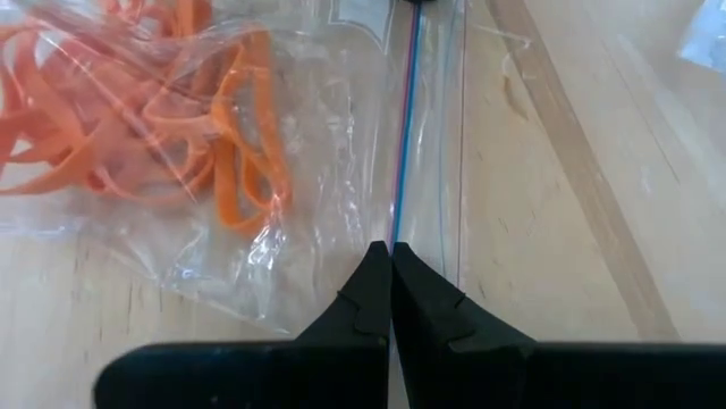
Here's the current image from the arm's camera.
**Estimate the distance that separates the surface at 447,22 and the surface at 446,365. Give it in m. Leave out the unit.**
0.129

**If I'm looking through this camera, how far away is the surface at 446,365 (m)? Leave out the unit.**
0.064

**Estimate how far from the lens the surface at 478,267 is. Give it in m. Leave out the unit.**
0.115

**From the camera, how far is the surface at 647,173 (m)? Leave out the unit.**
0.124

**How far off is the surface at 478,267 from the surface at 647,173 (m)? Leave out the unit.**
0.068

**Work out how far the surface at 447,22 is from the camera's viewpoint. Give it in m. Leave out the unit.**
0.144

**What's the camera's distance to the surface at 270,96 (m)? Leave out the unit.**
0.135

